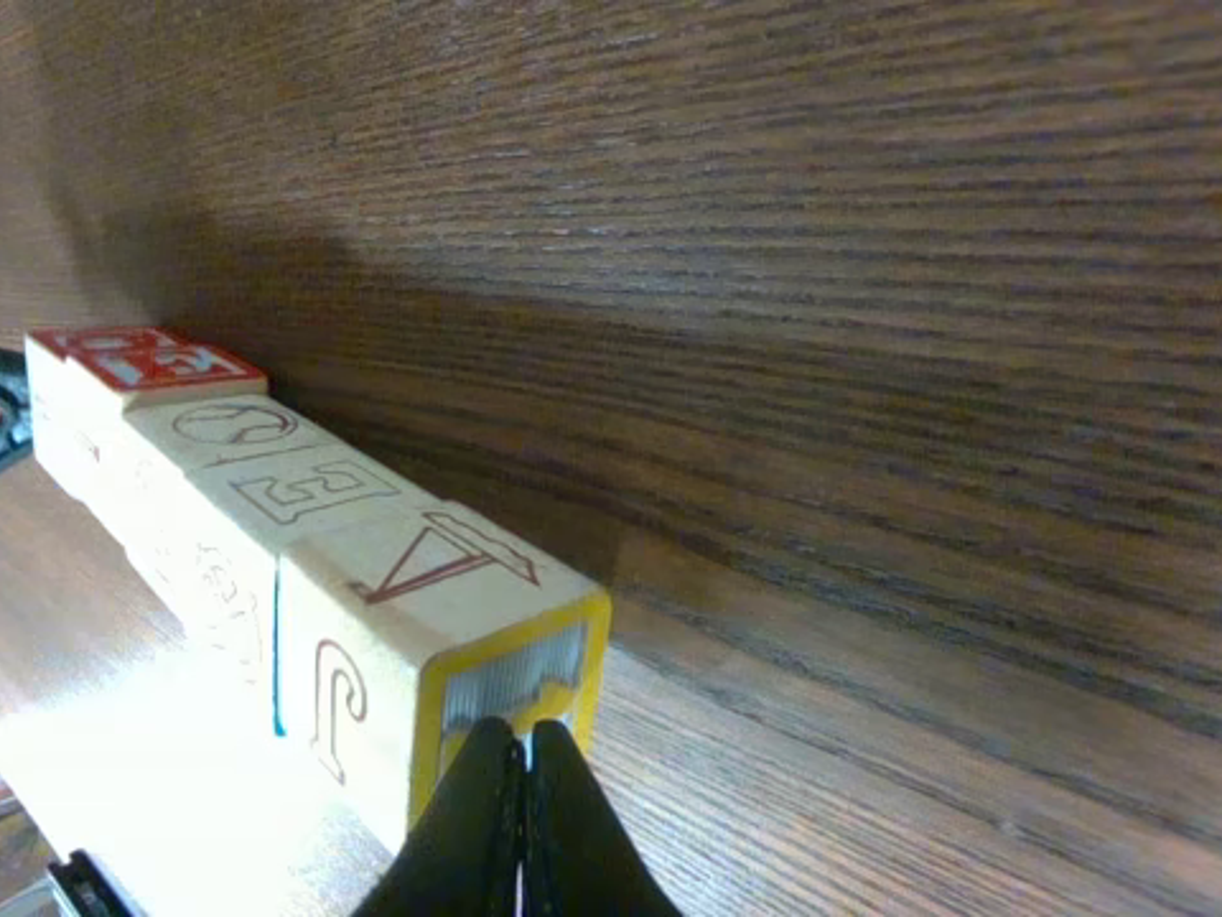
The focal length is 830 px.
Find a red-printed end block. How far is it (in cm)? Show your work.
Pixel: (161, 368)
Edges: (90, 369), (250, 366)
Size in pixels = sqrt((250 - 90)^2 + (369 - 366)^2) = 160 px
True size: about 3.0 cm
Distance from the camera = focal length * true size / size in pixels = 830 * 3.0 / 160 = 15.6 cm
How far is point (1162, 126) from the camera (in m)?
0.06
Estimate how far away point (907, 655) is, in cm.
9.1
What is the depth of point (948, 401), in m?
0.08
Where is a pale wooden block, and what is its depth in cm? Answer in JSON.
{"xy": [446, 625], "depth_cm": 9.4}
